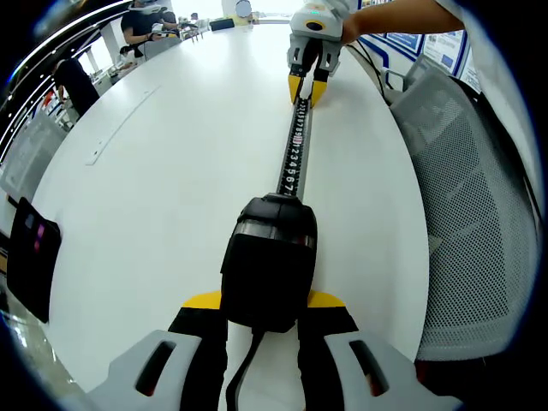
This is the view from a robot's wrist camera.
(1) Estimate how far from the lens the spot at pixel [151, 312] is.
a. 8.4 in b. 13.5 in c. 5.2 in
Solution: c. 5.2 in
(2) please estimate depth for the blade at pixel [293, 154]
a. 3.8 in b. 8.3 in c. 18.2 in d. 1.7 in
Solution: b. 8.3 in
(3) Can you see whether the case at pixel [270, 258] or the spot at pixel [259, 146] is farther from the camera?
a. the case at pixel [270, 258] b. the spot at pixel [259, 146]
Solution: b. the spot at pixel [259, 146]
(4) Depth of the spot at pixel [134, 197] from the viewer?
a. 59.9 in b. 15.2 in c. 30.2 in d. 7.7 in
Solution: d. 7.7 in
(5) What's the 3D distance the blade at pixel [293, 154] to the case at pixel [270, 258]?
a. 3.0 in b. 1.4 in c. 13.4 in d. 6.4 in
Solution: d. 6.4 in
